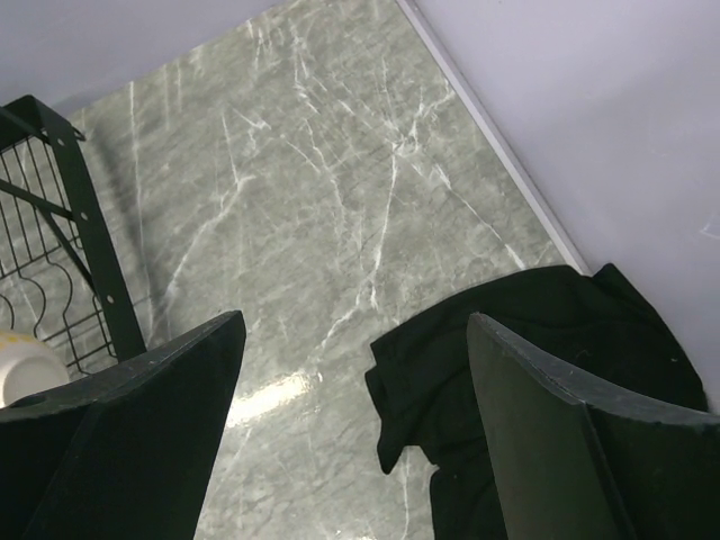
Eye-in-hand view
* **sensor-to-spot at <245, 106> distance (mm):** 509
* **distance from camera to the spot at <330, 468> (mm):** 408
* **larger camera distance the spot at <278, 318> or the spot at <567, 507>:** spot at <278, 318>
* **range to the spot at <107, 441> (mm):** 72
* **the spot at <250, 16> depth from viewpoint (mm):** 534
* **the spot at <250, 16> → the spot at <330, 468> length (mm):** 519
